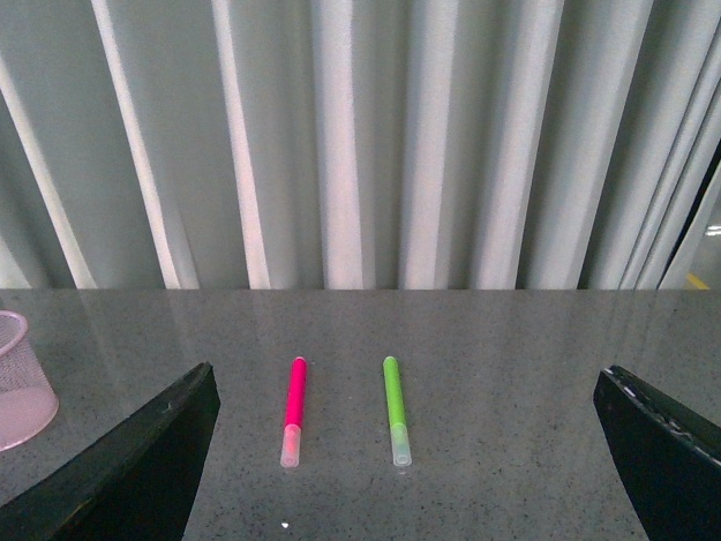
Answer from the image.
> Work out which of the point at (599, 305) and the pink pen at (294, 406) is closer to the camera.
the pink pen at (294, 406)
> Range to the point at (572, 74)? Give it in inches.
21.2 inches
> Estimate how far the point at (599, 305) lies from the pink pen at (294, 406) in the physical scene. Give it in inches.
17.4 inches
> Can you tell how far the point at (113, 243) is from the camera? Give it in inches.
26.3 inches
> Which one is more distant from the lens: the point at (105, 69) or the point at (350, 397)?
the point at (105, 69)
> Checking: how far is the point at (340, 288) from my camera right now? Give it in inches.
26.6 inches
